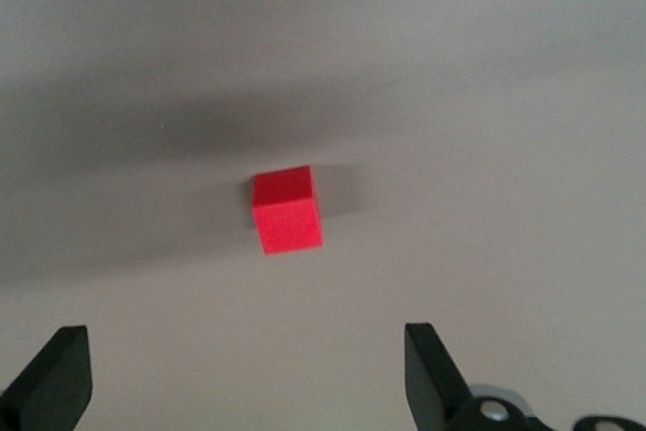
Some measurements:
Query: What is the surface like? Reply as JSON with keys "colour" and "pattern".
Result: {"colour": "grey", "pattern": "plain"}
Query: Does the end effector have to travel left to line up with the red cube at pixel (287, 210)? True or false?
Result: false
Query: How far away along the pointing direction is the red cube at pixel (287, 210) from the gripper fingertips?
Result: roughly 134 mm
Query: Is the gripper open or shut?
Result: Open
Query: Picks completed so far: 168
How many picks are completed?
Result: So far, 168 picks have been completed.
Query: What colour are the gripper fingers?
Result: Black
